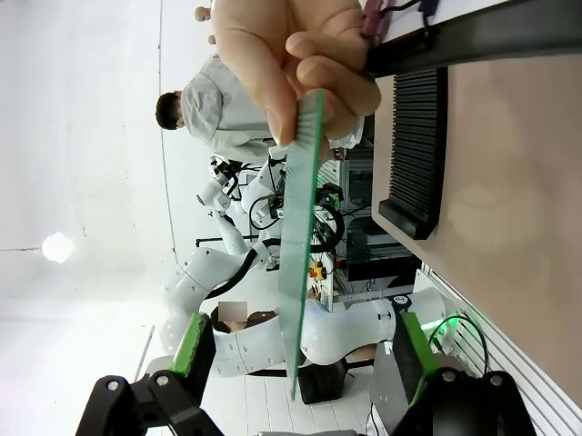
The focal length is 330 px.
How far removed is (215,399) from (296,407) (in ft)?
2.49

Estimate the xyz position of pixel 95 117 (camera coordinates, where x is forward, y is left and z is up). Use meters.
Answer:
(3.923, 2.819, 1.536)

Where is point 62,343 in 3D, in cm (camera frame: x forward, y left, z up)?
(305.0, 274.6, -142.0)

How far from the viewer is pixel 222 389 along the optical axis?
2842 mm

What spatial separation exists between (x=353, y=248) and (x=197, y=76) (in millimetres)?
1464

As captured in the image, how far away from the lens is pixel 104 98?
387.2 centimetres

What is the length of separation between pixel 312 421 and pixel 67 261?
448.5 cm

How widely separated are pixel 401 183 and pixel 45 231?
17.860 ft

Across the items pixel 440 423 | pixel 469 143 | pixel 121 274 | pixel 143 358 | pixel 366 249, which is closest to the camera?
pixel 440 423

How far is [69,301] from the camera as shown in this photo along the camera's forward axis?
391.2cm

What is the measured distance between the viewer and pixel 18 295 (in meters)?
3.87

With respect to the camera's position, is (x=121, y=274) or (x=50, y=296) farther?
(x=121, y=274)

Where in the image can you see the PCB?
(305, 236)

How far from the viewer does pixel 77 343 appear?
10.092 ft

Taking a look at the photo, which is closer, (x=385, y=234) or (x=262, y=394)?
(x=385, y=234)

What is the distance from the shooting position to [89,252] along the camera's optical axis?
4564 mm

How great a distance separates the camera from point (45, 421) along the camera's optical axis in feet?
6.39

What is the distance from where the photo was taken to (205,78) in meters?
1.17
